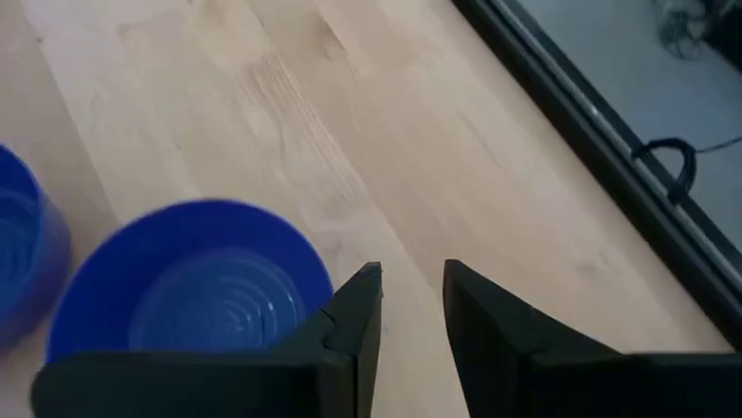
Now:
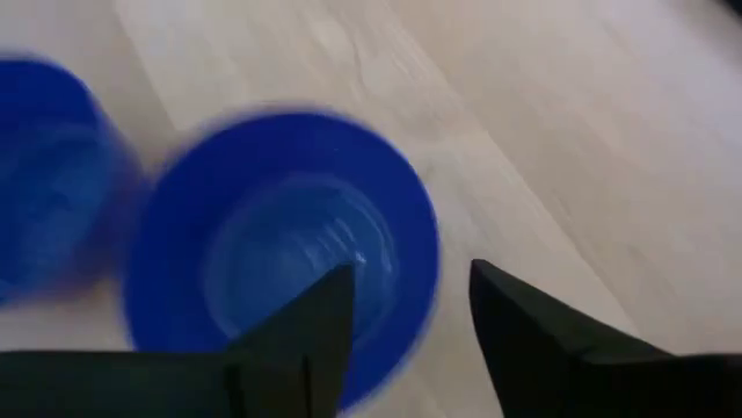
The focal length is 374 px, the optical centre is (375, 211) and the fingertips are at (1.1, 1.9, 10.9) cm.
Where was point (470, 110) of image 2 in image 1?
[374, 196]
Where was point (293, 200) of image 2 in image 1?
[211, 268]
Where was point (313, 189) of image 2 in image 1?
[230, 259]
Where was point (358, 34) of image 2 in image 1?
[286, 125]
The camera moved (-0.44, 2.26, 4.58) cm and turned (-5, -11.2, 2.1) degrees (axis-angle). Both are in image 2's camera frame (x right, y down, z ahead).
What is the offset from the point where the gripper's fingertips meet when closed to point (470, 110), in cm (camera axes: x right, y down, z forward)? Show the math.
Match in image 1: (374, 196)
Lens distortion: small
Without the rotation = (374, 196) rotated by (5, 11.2, -2.1) degrees = (447, 161)
Shift in y = 161 − 110 = 51 px
Pixels from centre = 161 − 211 = -50 px
Depth = (focal length × move down − pixels from centre × move ahead) ÷ shift = (374 × 2.26 − (-50) × 4.58) ÷ 51 = (845.24 − (-229)) ÷ 51 = 1074.24 ÷ 51 = 21.1 cm
Right of the camera = (x − centre x) × depth ÷ focal length = (470 − 375) × 21.1 ÷ 374 = 5.4 cm
Down from the camera = (y − centre y) × depth ÷ focal length = (110 − 211) × 21.1 ÷ 374 = -5.7 cm
Offset = (right, down, depth) − fingertips = (5.4, -5.7, 21.1) − (1.1, 1.9, 10.9) = (4.3, -7.6, 10.2) cm
Would closing now pinch that exact spot? no
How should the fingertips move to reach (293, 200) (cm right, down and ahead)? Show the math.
Match in image 1: (211, 268)
Lens distortion: small
Without the rotation = (211, 268) rotated by (5, 11.2, -2.1) degrees = (295, 237)
Shift in y = 237 − 200 = 37 px
Pixels from centre = 237 − 211 = 26 px
Depth = (focal length × move down − pixels from centre × move ahead) ÷ shift = (374 × 2.26 − 26 × 4.58) ÷ 37 = (845.24 − 119.08) ÷ 37 = 726.16 ÷ 37 = 19.6 cm
Right of the camera = (x − centre x) × depth ÷ focal length = (293 − 375) × 19.6 ÷ 374 = -4.3 cm
Down from the camera = (y − centre y) × depth ÷ focal length = (200 − 211) × 19.6 ÷ 374 = -0.6 cm
Offset = (right, down, depth) − fingertips = (-4.3, -0.6, 19.6) − (1.1, 1.9, 10.9) = (-5.4, -2.5, 8.7) cm
Would closing now pinch that exact spot? no
